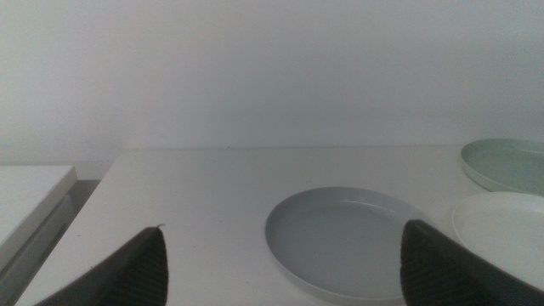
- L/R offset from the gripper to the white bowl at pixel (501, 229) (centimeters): right 25.1
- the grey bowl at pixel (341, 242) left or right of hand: right
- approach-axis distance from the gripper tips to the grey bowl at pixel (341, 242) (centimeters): 24.1
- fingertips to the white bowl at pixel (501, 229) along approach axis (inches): 10.4
